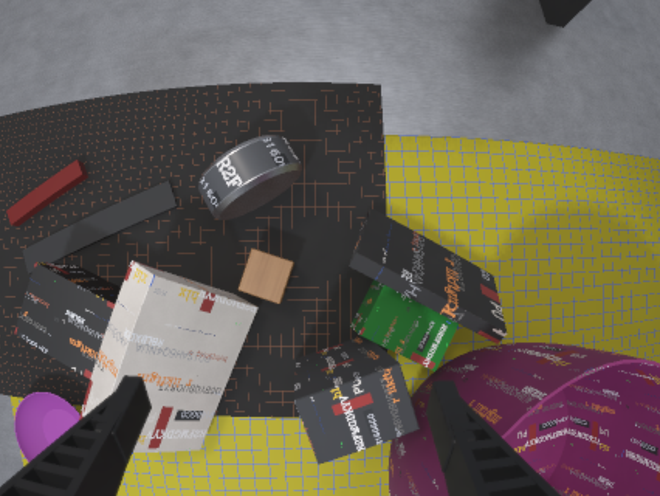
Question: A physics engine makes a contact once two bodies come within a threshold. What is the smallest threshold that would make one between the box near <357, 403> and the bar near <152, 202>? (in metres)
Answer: 0.181 meters

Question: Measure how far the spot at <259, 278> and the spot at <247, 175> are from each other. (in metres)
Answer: 0.089 meters

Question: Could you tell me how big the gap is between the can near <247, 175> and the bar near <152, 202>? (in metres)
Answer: 0.040 meters

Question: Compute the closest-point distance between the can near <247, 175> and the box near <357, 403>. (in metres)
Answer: 0.138 meters

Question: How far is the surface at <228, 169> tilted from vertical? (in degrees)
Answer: 74°

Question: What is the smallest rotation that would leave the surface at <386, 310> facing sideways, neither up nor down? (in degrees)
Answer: 90°

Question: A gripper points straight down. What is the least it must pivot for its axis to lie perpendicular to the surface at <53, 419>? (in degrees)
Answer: 2°

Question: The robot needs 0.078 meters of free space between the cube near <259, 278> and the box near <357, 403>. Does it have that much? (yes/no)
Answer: no

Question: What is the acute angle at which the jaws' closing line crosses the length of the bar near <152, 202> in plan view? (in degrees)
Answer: 21°

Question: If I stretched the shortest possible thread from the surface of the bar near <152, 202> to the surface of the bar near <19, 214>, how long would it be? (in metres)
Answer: 0.030 meters

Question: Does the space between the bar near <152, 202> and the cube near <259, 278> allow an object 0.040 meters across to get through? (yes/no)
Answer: yes

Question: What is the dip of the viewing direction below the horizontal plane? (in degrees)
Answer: 84°

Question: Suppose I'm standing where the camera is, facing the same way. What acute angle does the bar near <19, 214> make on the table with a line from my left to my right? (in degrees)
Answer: 28°

